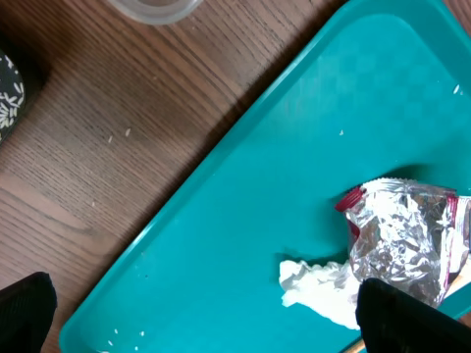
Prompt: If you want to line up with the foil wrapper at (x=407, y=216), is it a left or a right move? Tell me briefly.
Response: Right, judging by the image.

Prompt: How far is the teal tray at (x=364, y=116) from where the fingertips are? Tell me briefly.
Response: 192 millimeters in a straight line.

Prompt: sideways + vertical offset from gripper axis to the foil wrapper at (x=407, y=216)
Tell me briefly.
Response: The gripper should go 147 millimeters right and 55 millimeters down.

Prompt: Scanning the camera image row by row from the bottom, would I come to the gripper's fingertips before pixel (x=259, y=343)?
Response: No.

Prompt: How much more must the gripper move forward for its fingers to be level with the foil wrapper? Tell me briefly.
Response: Approx. 125 millimeters.

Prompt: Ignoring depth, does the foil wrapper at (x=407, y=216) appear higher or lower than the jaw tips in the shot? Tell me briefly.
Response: The foil wrapper at (x=407, y=216) is higher in the shot.

